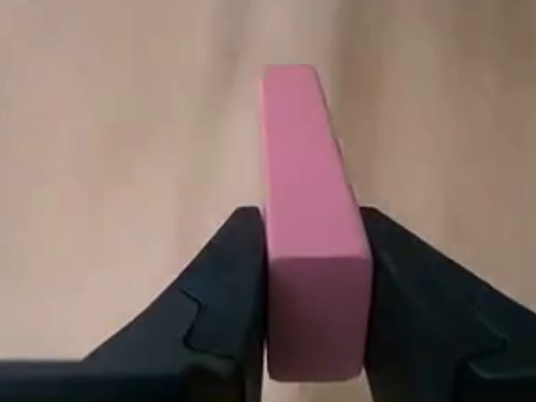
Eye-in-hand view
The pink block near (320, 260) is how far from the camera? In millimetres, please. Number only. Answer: 82
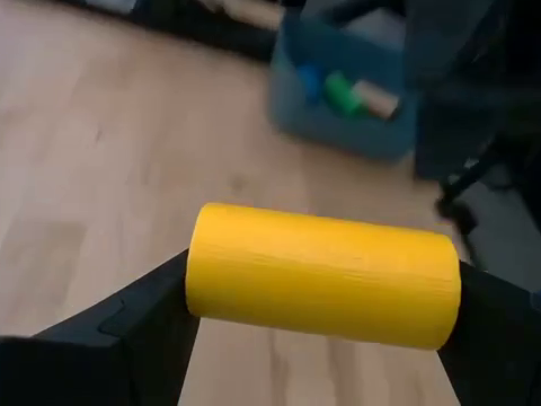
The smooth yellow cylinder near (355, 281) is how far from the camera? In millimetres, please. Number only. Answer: 77
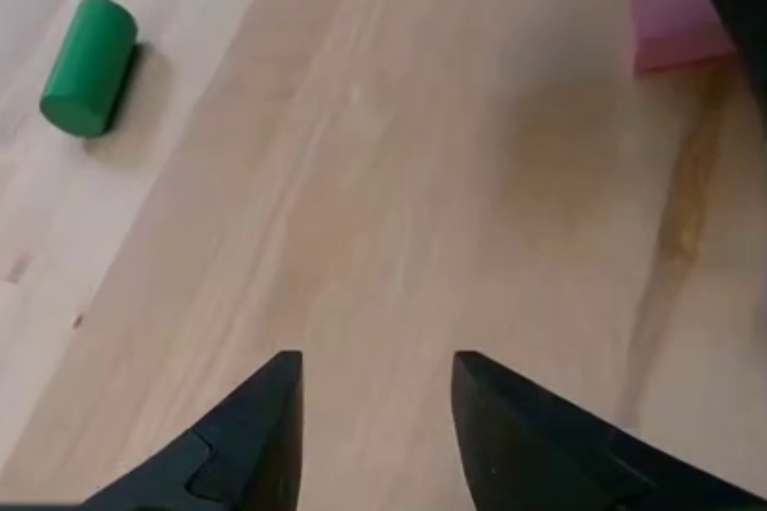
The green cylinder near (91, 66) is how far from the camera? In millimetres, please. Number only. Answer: 279
